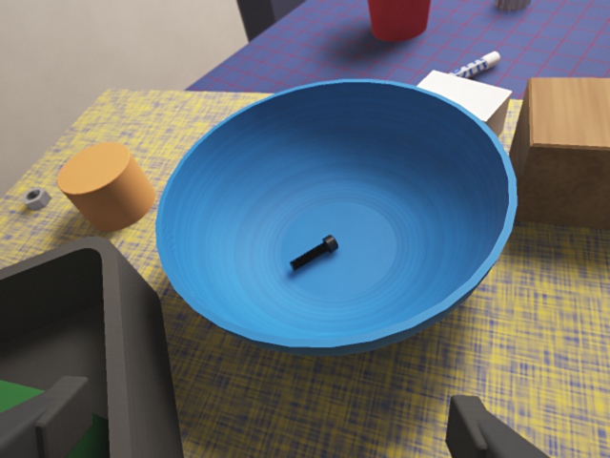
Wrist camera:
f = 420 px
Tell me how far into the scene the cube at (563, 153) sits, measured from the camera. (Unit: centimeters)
18.7
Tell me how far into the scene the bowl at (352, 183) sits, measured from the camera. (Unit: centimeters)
26.0
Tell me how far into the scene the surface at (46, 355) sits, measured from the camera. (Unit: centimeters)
22.5
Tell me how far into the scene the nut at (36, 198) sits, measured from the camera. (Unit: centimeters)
30.5
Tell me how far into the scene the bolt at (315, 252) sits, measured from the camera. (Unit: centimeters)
22.7
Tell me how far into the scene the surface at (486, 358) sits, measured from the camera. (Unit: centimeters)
18.7
